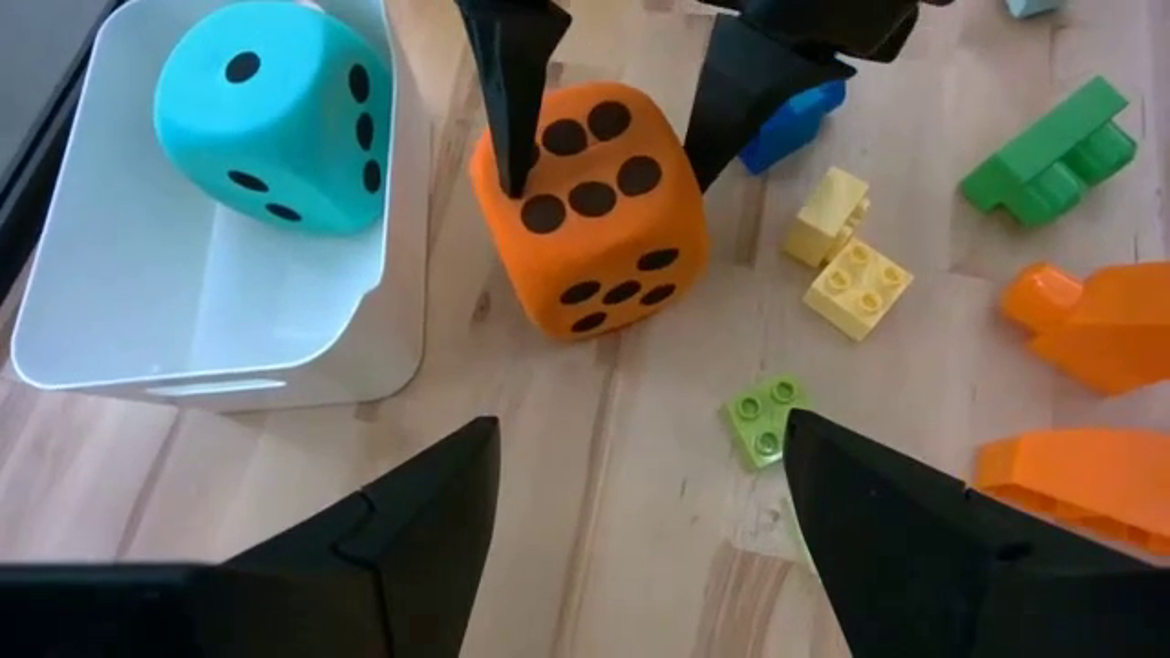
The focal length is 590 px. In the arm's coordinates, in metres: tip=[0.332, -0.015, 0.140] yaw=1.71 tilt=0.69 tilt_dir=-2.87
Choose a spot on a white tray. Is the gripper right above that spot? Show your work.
White tray: pixel (110, 313)
Going straight down, the gripper lands at: (654, 498)
Gap right in the picture ≈ -0.240 m
Gap up in the picture ≈ 0.078 m
Picture right, in the arm's axes = (cos(yaw), sin(yaw)) = (cos(1.71), sin(1.71)) = (-0.139, 0.990)
Picture up, in the arm's axes = (-sin(yaw), cos(yaw)) = (-0.990, -0.139)
Move = gap right × picture right + gap up × picture up = -0.240 × (-0.139, 0.990) + 0.078 × (-0.990, -0.139) = (-0.044, -0.248) m
Goal = tip + move = (0.332, -0.015) + (-0.044, -0.248) = (0.288, -0.263) m
Length of the move = √((-0.044)² + (-0.248)²) = 0.252 m
Lined up (within 0.02 m)? 0.252 ≥ 0.02, so no
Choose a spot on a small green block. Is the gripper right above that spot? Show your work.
Small green block: pixel (768, 412)
Going straight down, the gripper lands at: (654, 498)
Gap right in the picture ≈ 0.048 m
Gap up in the picture ≈ 0.033 m
Picture right, in the arm's axes = (cos(yaw), sin(yaw)) = (cos(1.71), sin(1.71)) = (-0.139, 0.990)
Picture up, in the arm's axes = (-sin(yaw), cos(yaw)) = (-0.990, -0.139)
Move = gap right × picture right + gap up × picture up = 0.048 × (-0.139, 0.990) + 0.033 × (-0.990, -0.139) = (-0.039, 0.043) m
Goal = tip + move = (0.332, -0.015) + (-0.039, 0.043) = (0.293, 0.028) m
Length of the move = √((-0.039)² + 0.043²) = 0.058 m
Lined up (within 0.02 m)? 0.058 ≥ 0.02, so no
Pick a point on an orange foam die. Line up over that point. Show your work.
Orange foam die: pixel (595, 209)
Going straight down, the gripper lands at: (654, 498)
Gap right in the picture ≈ -0.018 m
Gap up in the picture ≈ 0.096 m
Picture right, in the arm's axes = (cos(yaw), sin(yaw)) = (cos(1.71), sin(1.71)) = (-0.139, 0.990)
Picture up, in the arm's axes = (-sin(yaw), cos(yaw)) = (-0.990, -0.139)
Move = gap right × picture right + gap up × picture up = -0.018 × (-0.139, 0.990) + 0.096 × (-0.990, -0.139) = (-0.093, -0.031) m
Goal = tip + move = (0.332, -0.015) + (-0.093, -0.031) = (0.239, -0.046) m
Length of the move = √((-0.093)² + (-0.031)²) = 0.098 m
Lined up to begin with (within 0.02 m)? 0.098 ≥ 0.02, so no
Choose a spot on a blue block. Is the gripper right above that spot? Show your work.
Blue block: pixel (794, 119)
Going straight down, the gripper lands at: (654, 498)
Gap right in the picture ≈ 0.072 m
Gap up in the picture ≈ 0.169 m
Picture right, in the arm's axes = (cos(yaw), sin(yaw)) = (cos(1.71), sin(1.71)) = (-0.139, 0.990)
Picture up, in the arm's axes = (-sin(yaw), cos(yaw)) = (-0.990, -0.139)
Move = gap right × picture right + gap up × picture up = 0.072 × (-0.139, 0.990) + 0.169 × (-0.990, -0.139) = (-0.177, 0.048) m
Goal = tip + move = (0.332, -0.015) + (-0.177, 0.048) = (0.155, 0.033) m
Length of the move = √((-0.177)² + 0.048²) = 0.183 m
Lined up (within 0.02 m)? 0.183 ≥ 0.02, so no
